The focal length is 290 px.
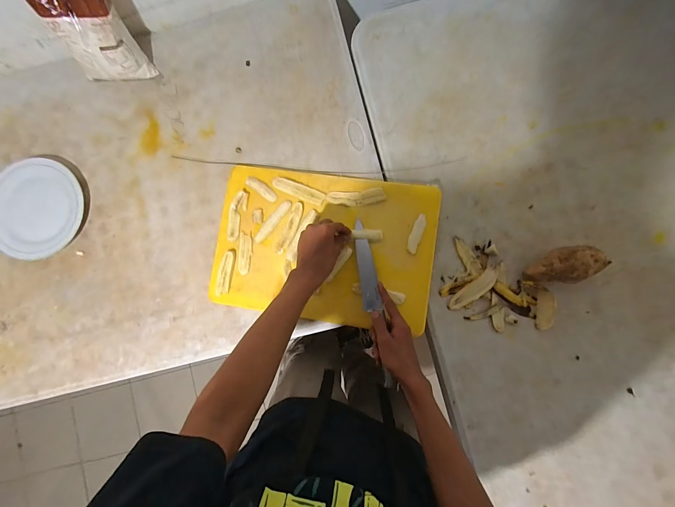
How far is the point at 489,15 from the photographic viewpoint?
1.985 ft

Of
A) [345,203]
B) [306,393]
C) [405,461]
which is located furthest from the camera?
[345,203]

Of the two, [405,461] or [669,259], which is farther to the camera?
[669,259]

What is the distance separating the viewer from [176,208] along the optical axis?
0.628 meters

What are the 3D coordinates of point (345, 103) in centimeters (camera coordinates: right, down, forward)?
(1.7, -31.7, 60.4)

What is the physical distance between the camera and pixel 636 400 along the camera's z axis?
54.3 centimetres

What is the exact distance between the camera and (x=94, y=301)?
0.613m

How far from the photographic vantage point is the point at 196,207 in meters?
0.624

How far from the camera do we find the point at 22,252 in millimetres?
627

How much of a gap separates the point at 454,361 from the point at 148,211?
71.9cm

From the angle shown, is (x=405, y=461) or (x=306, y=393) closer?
(x=405, y=461)

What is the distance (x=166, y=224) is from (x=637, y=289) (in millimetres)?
980

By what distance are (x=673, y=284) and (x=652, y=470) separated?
0.356 m

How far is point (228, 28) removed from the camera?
0.636 metres

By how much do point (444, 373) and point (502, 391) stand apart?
112 millimetres

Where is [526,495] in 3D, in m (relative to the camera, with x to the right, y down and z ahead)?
(0.355, 0.453, 0.535)

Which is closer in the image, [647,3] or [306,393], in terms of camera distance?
[306,393]

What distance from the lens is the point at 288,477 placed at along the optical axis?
13.49 inches

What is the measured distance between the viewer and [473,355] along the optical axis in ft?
1.842

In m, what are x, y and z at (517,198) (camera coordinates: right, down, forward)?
(0.375, -0.115, 0.595)

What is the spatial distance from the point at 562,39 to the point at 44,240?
119.8cm

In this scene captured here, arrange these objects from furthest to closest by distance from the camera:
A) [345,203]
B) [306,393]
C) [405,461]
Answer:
1. [345,203]
2. [306,393]
3. [405,461]

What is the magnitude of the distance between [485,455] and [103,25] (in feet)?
3.577
